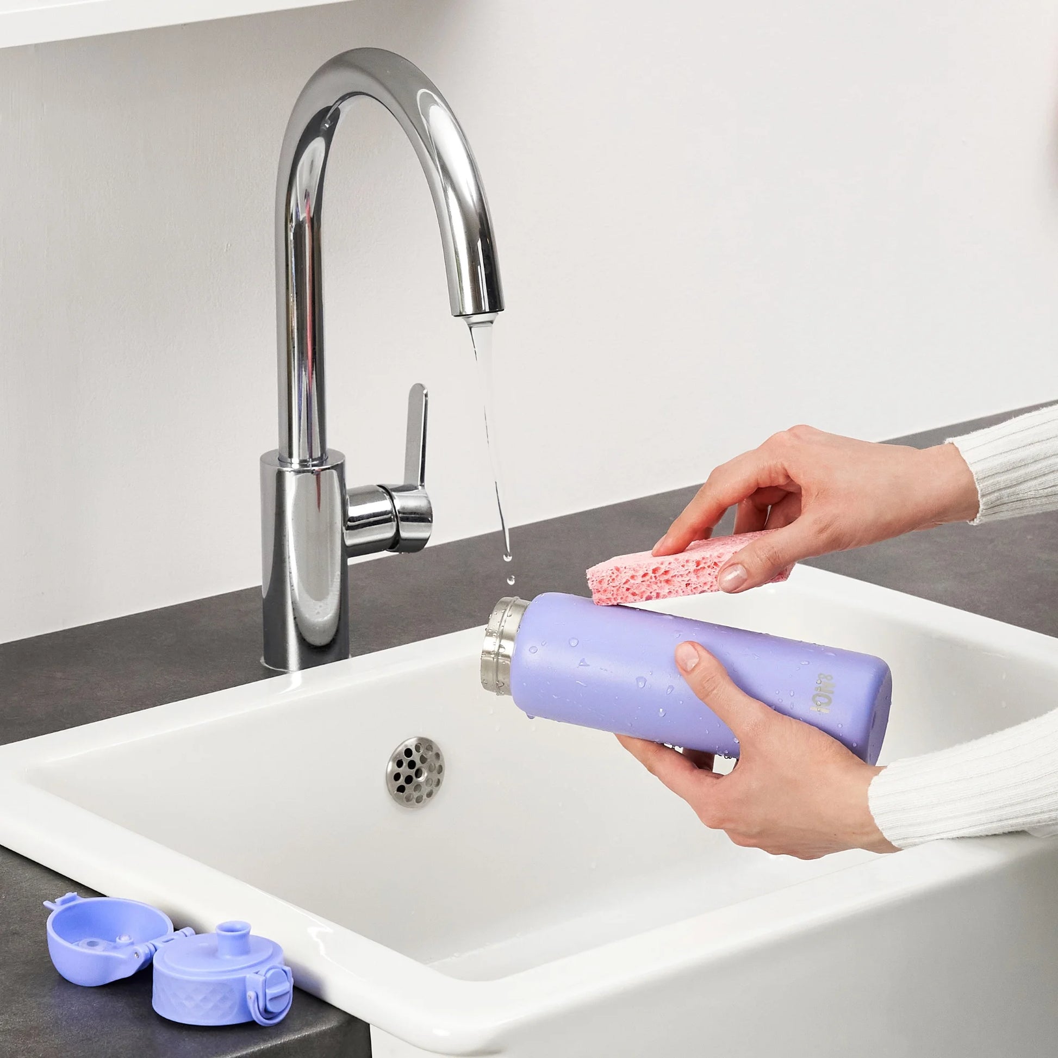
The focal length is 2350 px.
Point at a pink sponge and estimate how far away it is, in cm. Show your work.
Location: (666, 571)
Edge pixels: (588, 586), (791, 567)
Span in the image = √((791 - 588)² + (586 - 567)²) = 204 px
True span ≈ 11.1 cm
Depth = focal length · true span / span in the image = 2350 · 11.1 / 204 = 127.9 cm
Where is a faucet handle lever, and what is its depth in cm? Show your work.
Location: (414, 479)
Edge pixels: (410, 549), (418, 382)
Span in the image = √((418 - 410)² + (549 - 382)²) = 167 px
True span ≈ 10.7 cm
Depth = focal length · true span / span in the image = 2350 · 10.7 / 167 = 150.6 cm
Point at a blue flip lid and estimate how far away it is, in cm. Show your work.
Location: (184, 965)
Edge pixels: (49, 922), (292, 997)
Span in the image = √((292 - 49)² + (997 - 922)²) = 254 px
True span ≈ 11.7 cm
Depth = focal length · true span / span in the image = 2350 · 11.7 / 254 = 108.2 cm
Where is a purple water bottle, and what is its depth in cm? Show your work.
Location: (649, 682)
Edge pixels: (485, 649), (888, 704)
Span in the image = √((888 - 485)² + (704 - 649)²) = 407 px
True span ≈ 21.1 cm
Depth = focal length · true span / span in the image = 2350 · 21.1 / 407 = 121.8 cm
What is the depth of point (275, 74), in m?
1.61
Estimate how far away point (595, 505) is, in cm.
190.4
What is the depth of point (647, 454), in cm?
192.7
